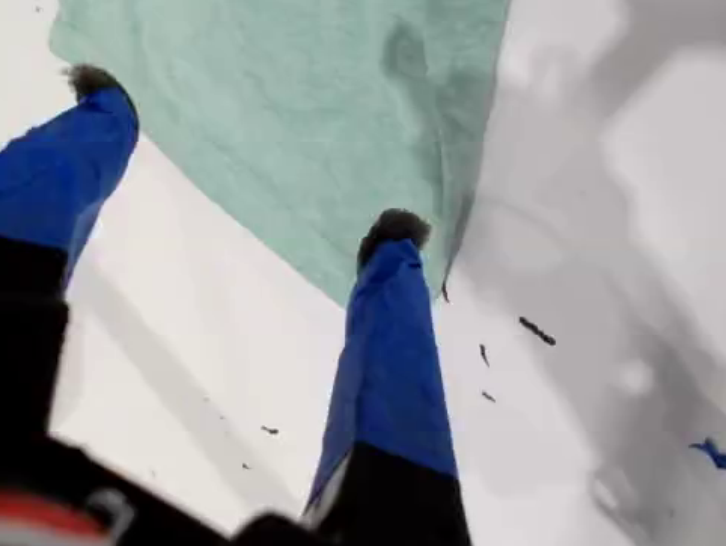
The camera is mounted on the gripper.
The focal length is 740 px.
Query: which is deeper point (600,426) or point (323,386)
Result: Point (323,386).
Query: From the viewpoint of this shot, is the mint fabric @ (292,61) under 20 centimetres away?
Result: No.
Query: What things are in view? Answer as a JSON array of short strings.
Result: ["mint green cloth", "two gripper fingers wrapped in blue", "small dark scraps", "small blue scrap", "white surface"]
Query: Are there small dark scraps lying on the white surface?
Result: Yes, several small dark scraps are scattered on the white surface.
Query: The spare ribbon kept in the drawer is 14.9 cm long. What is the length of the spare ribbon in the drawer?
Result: 14.9 cm
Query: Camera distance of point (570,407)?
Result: ~27.0 centimetres.
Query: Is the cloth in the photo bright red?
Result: No, it's mint green.
